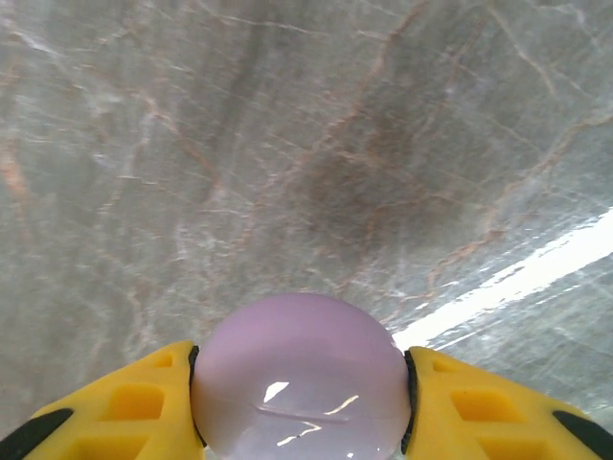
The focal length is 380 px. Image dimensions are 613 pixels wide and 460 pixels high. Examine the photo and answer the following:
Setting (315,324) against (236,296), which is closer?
(315,324)

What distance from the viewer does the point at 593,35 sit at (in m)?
0.085

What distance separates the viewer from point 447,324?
12.5 cm

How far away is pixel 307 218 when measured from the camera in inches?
4.95

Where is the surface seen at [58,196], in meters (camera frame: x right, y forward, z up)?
(-0.107, 0.157, 0.013)

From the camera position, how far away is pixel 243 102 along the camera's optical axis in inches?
4.58

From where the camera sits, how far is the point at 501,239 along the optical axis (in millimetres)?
109

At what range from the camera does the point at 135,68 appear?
123mm

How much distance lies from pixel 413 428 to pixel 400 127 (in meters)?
0.075

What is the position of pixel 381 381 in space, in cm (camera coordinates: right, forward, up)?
(1.5, 7.6, -3.2)

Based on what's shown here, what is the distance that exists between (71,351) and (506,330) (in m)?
0.212

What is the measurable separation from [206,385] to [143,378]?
0.50 inches

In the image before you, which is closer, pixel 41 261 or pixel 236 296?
pixel 236 296

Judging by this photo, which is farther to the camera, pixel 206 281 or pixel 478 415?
pixel 206 281

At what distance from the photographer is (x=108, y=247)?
16.0 centimetres

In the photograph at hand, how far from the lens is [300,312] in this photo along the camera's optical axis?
0.267 feet

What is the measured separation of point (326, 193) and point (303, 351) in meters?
0.057

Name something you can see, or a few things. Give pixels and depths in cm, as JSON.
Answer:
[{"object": "round lilac charging case", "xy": [302, 368], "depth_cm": 7.5}]
